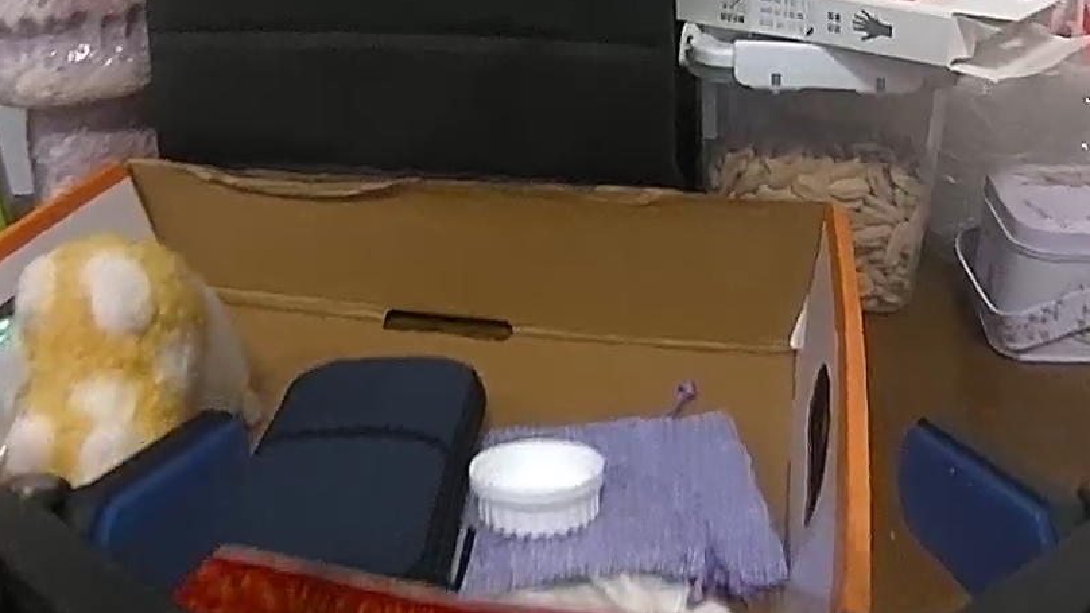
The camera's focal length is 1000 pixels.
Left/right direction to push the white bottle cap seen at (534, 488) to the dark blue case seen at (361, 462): left.
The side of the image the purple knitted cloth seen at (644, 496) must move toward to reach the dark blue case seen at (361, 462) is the left.
